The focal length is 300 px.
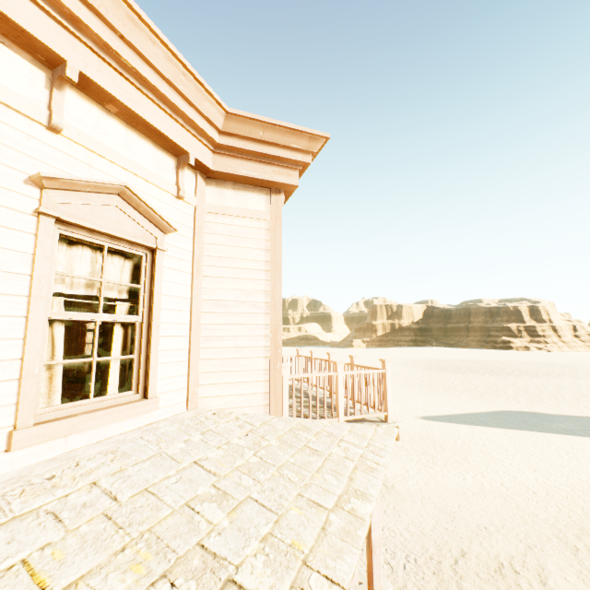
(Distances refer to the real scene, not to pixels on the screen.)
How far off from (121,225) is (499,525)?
35.2ft

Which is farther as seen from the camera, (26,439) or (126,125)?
(126,125)

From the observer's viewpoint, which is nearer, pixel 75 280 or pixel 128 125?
pixel 75 280

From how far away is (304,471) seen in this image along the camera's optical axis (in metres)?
3.02

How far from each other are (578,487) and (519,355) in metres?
67.5

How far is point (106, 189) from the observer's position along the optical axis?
9.39 feet

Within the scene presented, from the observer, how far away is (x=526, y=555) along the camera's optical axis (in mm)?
6582

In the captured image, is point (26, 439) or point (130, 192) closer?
point (26, 439)

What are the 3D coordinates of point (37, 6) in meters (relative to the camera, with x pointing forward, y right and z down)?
(2.30, -2.01, -2.24)

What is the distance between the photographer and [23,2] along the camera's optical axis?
2215 millimetres

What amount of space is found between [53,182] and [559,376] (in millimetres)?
45479

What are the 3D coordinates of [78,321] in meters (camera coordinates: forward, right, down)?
(9.75, -7.14, 0.87)

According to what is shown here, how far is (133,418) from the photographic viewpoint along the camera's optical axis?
3055 millimetres

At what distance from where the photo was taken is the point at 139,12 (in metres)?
2.72

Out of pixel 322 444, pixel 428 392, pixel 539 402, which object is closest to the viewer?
pixel 322 444

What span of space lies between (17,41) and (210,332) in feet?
10.5

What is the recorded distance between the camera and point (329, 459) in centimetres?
337

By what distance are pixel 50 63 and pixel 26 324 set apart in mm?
2197

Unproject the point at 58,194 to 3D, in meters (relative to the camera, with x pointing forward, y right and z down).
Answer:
(2.52, -2.02, -0.86)

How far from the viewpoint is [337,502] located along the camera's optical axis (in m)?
2.65

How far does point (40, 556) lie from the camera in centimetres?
162

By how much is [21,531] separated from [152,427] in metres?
1.43

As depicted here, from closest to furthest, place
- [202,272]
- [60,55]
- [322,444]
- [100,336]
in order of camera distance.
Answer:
[60,55]
[322,444]
[202,272]
[100,336]
